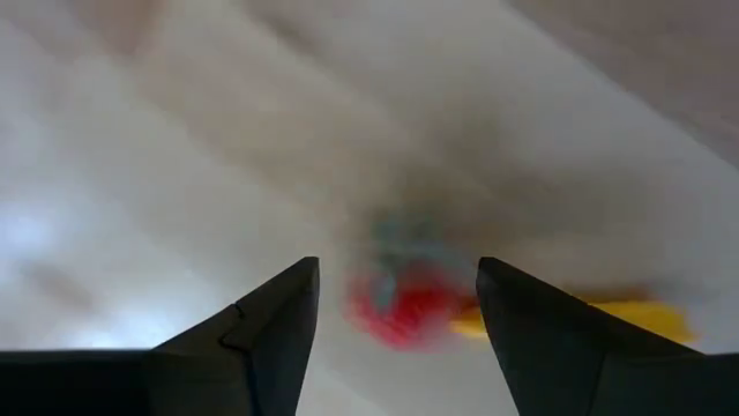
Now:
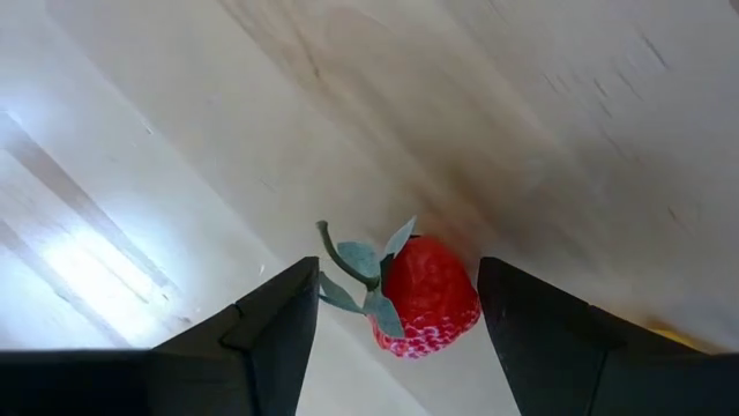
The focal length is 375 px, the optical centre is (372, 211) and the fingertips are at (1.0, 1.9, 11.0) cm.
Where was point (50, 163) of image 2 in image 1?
[59, 275]
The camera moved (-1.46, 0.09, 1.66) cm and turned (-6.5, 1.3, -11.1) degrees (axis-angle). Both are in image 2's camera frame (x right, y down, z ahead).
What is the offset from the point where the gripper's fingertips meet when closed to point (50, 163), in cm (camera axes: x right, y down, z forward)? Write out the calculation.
In image 1: (59, 275)
Lens distortion: small
Corrected for the turn = (59, 275) rotated by (6.5, -1.3, 11.1) degrees = (43, 170)
Disparity in x = 43 − 50 = -7 px, too small to triangulate
Estimated depth ≈ 14.8 cm
Right of the camera ≈ -12.9 cm
Down from the camera ≈ -1.9 cm
Offset = (right, down, depth) − fingertips = (-12.9, -1.9, 14.8) − (1.0, 1.9, 11.0) = (-13.9, -3.8, 3.8) cm
Between the fingers? no
